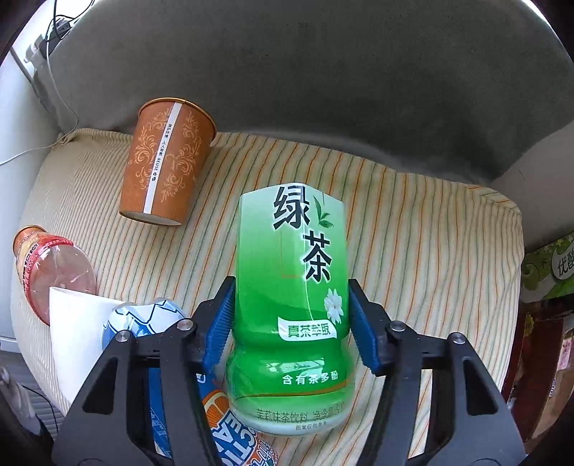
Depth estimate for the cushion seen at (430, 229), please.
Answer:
The cushion seen at (430, 229) sits 0.135 meters from the camera.
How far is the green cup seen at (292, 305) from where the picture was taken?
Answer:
From the lens, the green cup seen at (292, 305) is about 0.083 meters away.
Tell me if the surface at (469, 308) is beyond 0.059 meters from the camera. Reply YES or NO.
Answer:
YES.
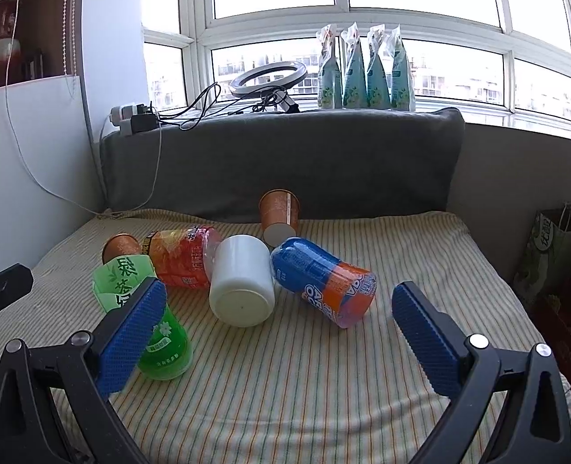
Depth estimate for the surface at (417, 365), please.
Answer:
The surface at (417, 365) sits 0.222 meters from the camera.
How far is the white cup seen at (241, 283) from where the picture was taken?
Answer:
From the lens, the white cup seen at (241, 283) is about 0.266 meters away.
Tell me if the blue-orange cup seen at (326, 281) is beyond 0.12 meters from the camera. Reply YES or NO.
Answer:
YES.
